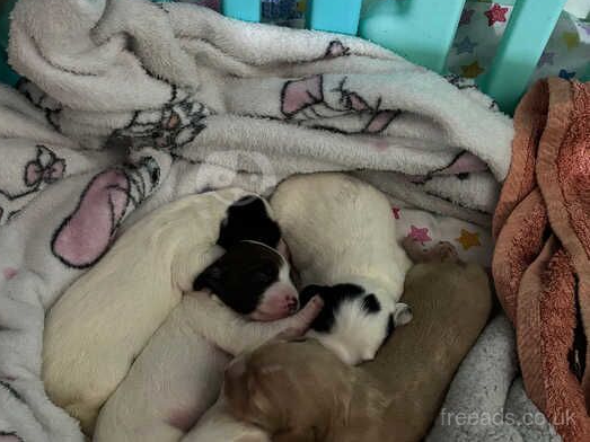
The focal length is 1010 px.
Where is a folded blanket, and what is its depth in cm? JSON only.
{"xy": [256, 98], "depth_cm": 98.0}
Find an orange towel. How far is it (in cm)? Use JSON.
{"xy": [551, 252], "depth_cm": 92.3}
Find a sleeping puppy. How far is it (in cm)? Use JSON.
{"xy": [345, 259], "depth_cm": 95.2}
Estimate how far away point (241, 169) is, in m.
1.007
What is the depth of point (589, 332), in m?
0.862
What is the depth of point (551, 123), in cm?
93.6
